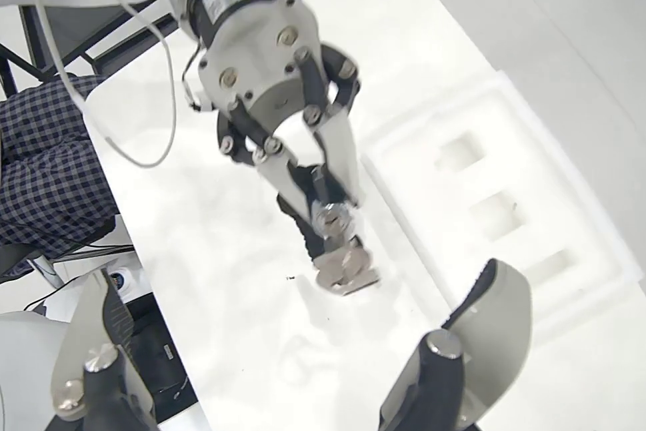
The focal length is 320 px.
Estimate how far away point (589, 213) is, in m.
0.362
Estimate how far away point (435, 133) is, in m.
0.412
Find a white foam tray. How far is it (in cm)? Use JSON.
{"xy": [472, 175], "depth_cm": 39.8}
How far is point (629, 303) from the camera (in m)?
0.367
